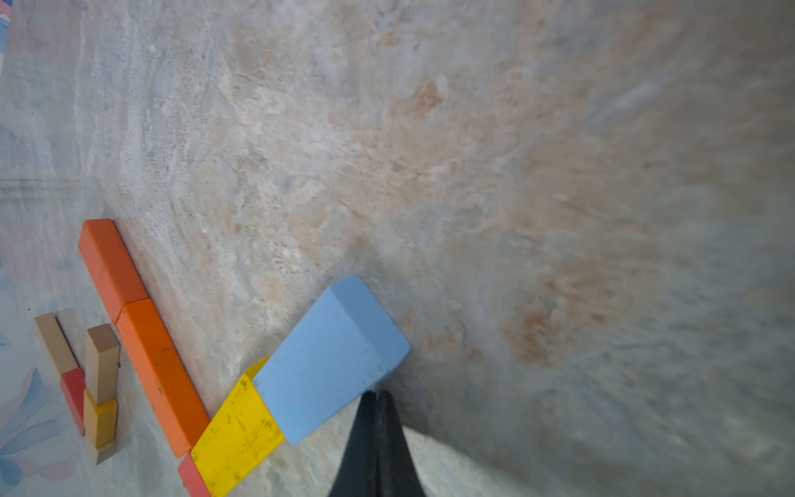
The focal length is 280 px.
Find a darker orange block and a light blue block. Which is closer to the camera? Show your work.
Darker orange block: pixel (183, 418), depth ≈ 15.8 cm
Light blue block: pixel (346, 346), depth ≈ 8.3 cm
Depths: 8.3 < 15.8
Closer to the camera: light blue block
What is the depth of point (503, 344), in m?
0.075
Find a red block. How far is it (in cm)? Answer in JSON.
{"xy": [73, 380], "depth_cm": 29.2}
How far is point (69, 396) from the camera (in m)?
0.289
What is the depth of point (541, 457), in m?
0.075
